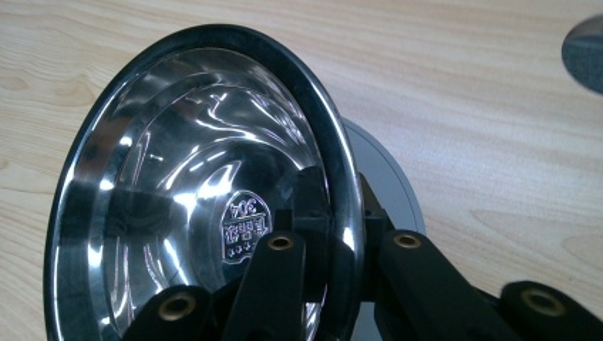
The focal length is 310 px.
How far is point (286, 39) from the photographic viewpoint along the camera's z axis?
0.198 m

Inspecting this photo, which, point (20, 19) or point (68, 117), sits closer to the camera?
point (68, 117)

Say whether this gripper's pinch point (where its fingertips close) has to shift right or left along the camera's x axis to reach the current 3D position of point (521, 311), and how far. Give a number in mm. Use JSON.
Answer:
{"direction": "right", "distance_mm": 30}

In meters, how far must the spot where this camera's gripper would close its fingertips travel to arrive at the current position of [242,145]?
0.059

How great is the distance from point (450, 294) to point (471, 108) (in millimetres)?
137

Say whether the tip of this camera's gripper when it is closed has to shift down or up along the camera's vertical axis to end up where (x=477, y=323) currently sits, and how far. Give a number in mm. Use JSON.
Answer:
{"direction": "down", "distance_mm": 18}

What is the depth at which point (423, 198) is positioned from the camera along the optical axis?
0.157 meters

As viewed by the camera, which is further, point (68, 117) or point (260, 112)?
point (68, 117)

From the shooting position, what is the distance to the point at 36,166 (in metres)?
0.213

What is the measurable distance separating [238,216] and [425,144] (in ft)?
0.342

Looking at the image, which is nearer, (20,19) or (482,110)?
(482,110)

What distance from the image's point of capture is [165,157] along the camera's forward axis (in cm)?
16.3

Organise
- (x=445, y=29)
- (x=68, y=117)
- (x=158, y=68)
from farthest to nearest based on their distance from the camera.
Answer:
(x=68, y=117) > (x=445, y=29) > (x=158, y=68)

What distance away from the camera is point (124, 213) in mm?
160

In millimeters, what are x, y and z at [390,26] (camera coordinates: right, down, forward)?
(54, -87, 185)

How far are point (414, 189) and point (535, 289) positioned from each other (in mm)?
102

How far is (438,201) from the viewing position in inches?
6.09

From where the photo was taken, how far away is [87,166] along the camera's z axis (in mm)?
146

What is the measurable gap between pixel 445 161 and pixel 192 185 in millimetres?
133

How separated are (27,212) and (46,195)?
0.053 feet

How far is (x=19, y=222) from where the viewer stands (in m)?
0.204

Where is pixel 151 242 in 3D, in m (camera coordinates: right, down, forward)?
(-0.078, 0.038, 0.162)

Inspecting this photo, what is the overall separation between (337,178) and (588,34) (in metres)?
0.181

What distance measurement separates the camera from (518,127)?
15.6cm

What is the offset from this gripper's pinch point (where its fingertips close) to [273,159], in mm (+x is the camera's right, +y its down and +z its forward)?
(-21, -11, 30)

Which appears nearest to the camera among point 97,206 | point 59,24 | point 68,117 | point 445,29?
point 97,206

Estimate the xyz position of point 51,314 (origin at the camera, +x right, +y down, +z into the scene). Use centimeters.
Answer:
(-9.6, 5.6, 11.8)
